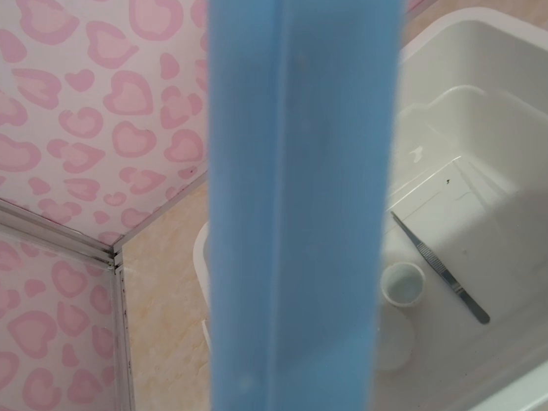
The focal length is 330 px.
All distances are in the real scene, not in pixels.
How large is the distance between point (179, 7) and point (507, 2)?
1.460ft

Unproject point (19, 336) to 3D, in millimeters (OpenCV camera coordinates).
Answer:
(-389, 187, 484)

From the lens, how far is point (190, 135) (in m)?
0.587

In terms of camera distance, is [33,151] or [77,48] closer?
[77,48]

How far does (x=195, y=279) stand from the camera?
535mm

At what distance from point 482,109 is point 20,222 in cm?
69.0

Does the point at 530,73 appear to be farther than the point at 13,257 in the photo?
No

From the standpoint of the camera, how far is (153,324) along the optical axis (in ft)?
1.766

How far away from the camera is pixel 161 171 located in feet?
2.023

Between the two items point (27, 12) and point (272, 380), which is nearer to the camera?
point (272, 380)

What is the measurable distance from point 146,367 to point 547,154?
22.10 inches

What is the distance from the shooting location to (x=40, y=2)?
384 millimetres

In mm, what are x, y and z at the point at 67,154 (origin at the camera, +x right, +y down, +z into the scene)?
(-340, -79, 527)

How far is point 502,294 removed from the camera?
1.112ft

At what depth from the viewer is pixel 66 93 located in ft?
1.516

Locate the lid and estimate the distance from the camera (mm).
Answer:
(395, 343), 346 mm

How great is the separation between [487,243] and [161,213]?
0.548m

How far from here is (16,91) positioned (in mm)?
438
